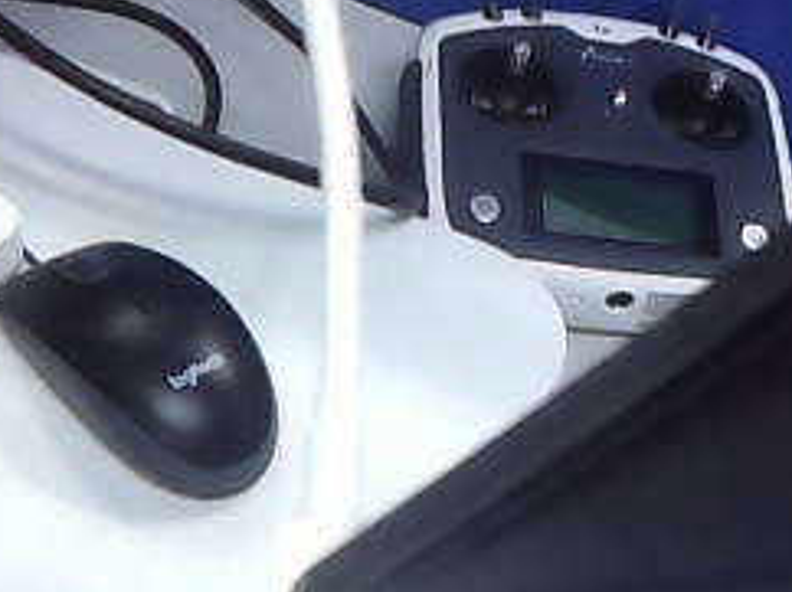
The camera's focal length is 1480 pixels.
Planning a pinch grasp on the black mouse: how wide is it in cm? 5.9
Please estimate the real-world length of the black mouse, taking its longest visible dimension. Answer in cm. 10.0
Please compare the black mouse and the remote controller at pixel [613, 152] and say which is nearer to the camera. black mouse
